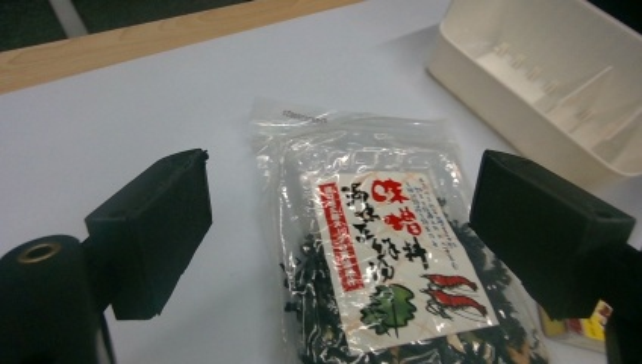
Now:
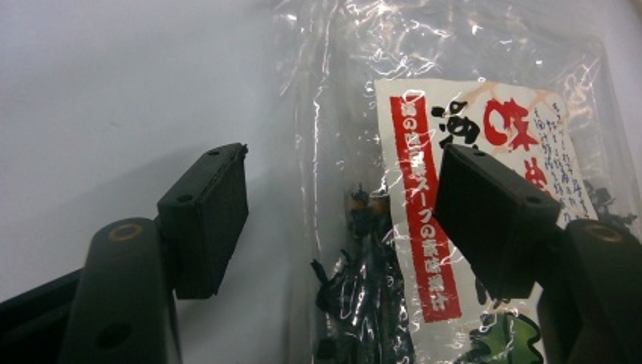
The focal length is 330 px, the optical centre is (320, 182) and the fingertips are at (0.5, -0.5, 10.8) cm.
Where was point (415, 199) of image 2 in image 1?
[334, 230]
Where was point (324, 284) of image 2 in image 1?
[287, 276]
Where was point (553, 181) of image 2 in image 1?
[420, 218]
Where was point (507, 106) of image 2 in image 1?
[387, 182]
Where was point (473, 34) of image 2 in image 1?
[364, 150]
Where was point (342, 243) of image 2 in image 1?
[297, 254]
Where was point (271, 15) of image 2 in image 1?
[256, 157]
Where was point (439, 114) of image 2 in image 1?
[345, 190]
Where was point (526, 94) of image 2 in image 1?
[399, 175]
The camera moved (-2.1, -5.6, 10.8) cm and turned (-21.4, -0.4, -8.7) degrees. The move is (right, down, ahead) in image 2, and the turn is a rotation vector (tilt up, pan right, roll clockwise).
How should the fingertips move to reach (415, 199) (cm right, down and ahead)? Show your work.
Match in image 1: (334, 230)
Lens distortion: small
Without the rotation = (334, 230) rotated by (21.4, 0.4, 8.7) degrees = (339, 107)
Disparity in y = 107 - 199 = -92 px
Pixels from centre = 107 - 182 = -75 px
Depth = (focal length * move down - pixels from centre * move ahead) / disparity = (330 * (-5.6) - (-75) * 10.8) / (-92) = (-1848 - (-810)) / (-92) = -1038 / (-92) = 11.3 cm
Right of the camera = (x - centre x) * depth / focal length = (415 - 320) * 11.3 / 330 = 3.3 cm
Down from the camera = (y - centre y) * depth / focal length = (199 - 182) * 11.3 / 330 = 0.6 cm
From the fingertips = (right, down, depth) - fingertips = (3.3, 0.6, 11.3) - (0.5, -0.5, 10.8) = (2.8, 1.1, 0.5) cm
If I closed now, would that point be between the fingertips? maybe
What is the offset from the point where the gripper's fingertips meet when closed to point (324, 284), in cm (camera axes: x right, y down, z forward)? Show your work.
Match in image 1: (287, 276)
Lens distortion: small
Without the rotation = (287, 276) rotated by (21.4, 0.4, 8.7) degrees = (286, 145)
Disparity in y = 145 - 284 = -139 px
Pixels from centre = 145 - 182 = -37 px
Depth = (focal length * move down - pixels from centre * move ahead) / disparity = (330 * (-5.6) - (-37) * 10.8) / (-139) = (-1848 - (-399.6)) / (-139) = -1448.4 / (-139) = 10.4 cm
Right of the camera = (x - centre x) * depth / focal length = (324 - 320) * 10.4 / 330 = 0.1 cm
Down from the camera = (y - centre y) * depth / focal length = (284 - 182) * 10.4 / 330 = 3.2 cm
From the fingertips = (right, down, depth) - fingertips = (0.1, 3.2, 10.4) - (0.5, -0.5, 10.8) = (-0.4, 3.7, -0.4) cm
If I closed now, would that point be between the fingertips? no
